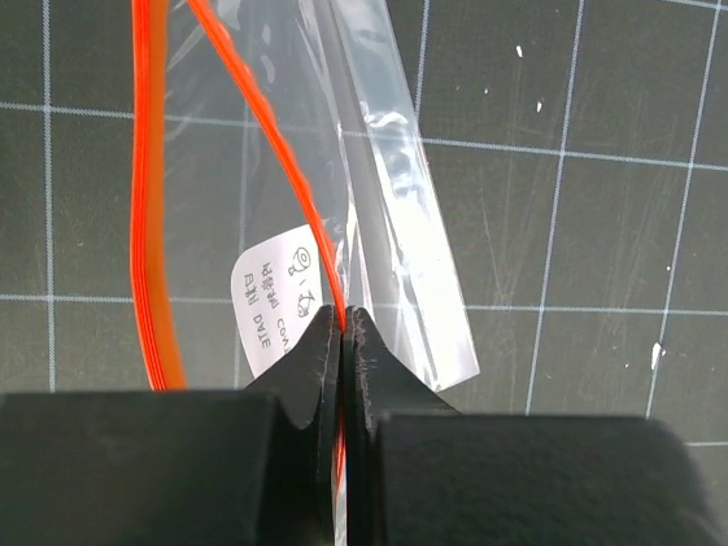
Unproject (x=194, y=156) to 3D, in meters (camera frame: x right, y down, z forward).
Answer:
(-0.100, -0.068, 0.293)

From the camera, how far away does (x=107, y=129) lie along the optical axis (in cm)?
28.1

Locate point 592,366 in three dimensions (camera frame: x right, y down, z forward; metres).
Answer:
(0.168, 0.069, 0.379)

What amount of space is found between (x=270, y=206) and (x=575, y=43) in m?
0.225

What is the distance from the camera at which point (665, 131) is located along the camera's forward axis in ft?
1.166

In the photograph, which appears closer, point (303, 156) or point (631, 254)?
point (303, 156)

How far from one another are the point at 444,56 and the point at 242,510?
32.4 centimetres

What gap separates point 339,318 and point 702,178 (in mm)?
353

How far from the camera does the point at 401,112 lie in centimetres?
30.8

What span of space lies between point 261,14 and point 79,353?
22.5cm

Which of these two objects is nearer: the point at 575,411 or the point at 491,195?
the point at 491,195

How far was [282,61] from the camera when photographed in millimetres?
282

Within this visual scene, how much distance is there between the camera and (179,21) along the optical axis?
277 millimetres

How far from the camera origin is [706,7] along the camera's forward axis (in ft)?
1.130

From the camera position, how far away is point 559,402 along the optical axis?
0.379 metres

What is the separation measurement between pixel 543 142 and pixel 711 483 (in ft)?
1.052

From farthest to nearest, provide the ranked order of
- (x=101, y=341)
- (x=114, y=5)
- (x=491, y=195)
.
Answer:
(x=491, y=195) > (x=101, y=341) > (x=114, y=5)

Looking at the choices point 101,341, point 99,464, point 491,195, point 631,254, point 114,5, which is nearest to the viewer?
point 99,464

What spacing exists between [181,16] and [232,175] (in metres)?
0.092

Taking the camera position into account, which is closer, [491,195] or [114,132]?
[114,132]

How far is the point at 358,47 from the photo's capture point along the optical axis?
29.3 centimetres

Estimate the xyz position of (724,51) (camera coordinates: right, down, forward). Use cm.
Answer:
(25.2, -15.5, 35.4)

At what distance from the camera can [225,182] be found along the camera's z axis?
300 millimetres
